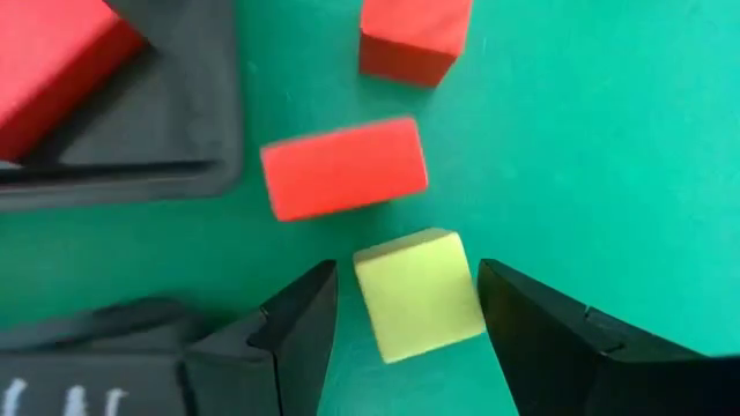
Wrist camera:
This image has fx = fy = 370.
the red cube at [413, 42] forward offset from the fingertips along the gripper's axis (inches) = 0.5
TCP vertical move in camera frame for the red cube at [413, 42] = up
estimated depth of the yellow-green cube at [417, 294] (inches) = 3.9
lateral gap from the gripper to the red bar at [345, 168] (inches; positive means left) = +0.6
estimated depth of the red bar at [345, 168] (inches) = 2.7
TCP vertical move in camera frame for the red bar at [345, 168] = up
